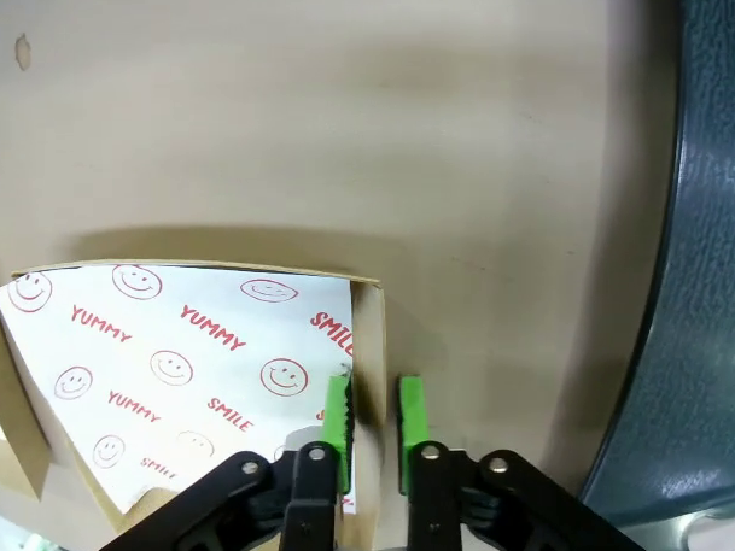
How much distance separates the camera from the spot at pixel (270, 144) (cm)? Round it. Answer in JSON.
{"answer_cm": 12}
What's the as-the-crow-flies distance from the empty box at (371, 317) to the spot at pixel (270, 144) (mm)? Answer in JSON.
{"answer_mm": 61}
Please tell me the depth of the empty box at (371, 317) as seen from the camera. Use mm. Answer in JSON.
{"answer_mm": 136}
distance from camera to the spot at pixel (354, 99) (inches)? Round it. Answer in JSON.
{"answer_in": 5}
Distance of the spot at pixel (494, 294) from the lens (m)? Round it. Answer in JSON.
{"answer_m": 0.14}
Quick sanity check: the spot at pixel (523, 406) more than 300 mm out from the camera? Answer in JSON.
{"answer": false}
